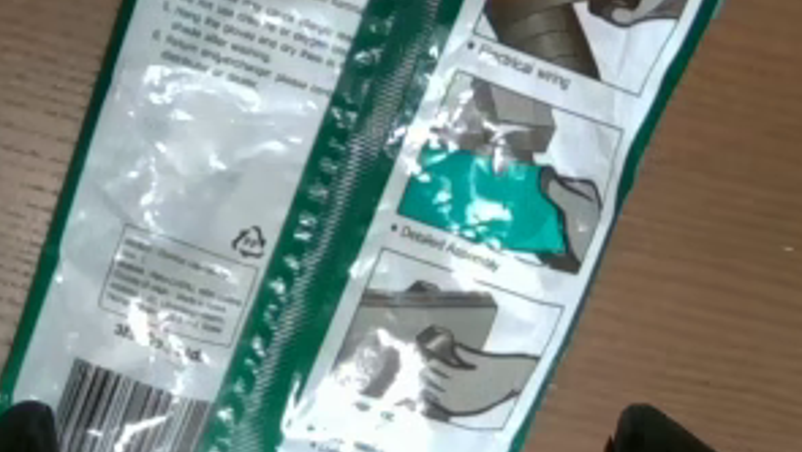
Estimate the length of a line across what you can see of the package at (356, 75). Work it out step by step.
Real span ≈ 13.2 cm
Opposite edges: (126, 3), (635, 163)
Span in pixels = sqrt((635 - 126)^2 + (163 - 3)^2) = 534 px
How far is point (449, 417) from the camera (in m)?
0.230
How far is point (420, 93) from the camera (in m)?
0.209
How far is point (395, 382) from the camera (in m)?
0.226
